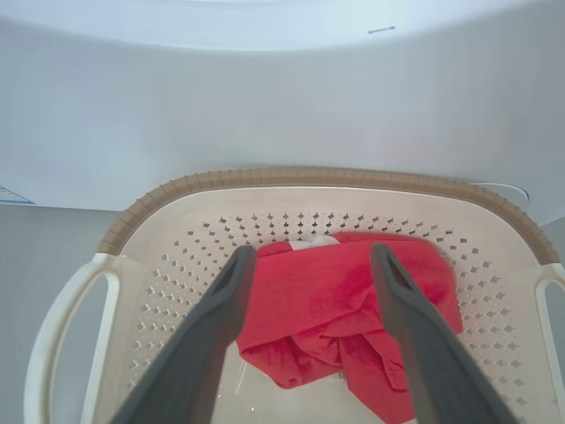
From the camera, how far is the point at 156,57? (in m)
roughly 0.135 m
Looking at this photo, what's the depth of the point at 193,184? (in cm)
roughly 18.7 cm
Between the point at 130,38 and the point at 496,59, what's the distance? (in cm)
roughly 15.8 cm
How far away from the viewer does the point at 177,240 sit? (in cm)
roughly 20.0 cm
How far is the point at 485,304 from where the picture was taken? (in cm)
roughly 17.8 cm
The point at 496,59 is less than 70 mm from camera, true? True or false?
false
